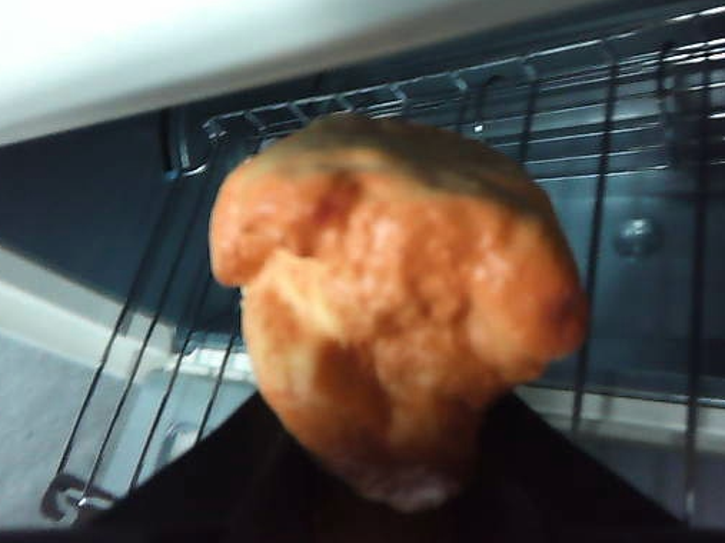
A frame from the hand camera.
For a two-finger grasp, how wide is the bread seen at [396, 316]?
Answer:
4.3 centimeters.
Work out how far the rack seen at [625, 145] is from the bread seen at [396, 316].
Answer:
17.4 centimeters.
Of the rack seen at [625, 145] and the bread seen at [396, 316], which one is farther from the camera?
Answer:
The rack.
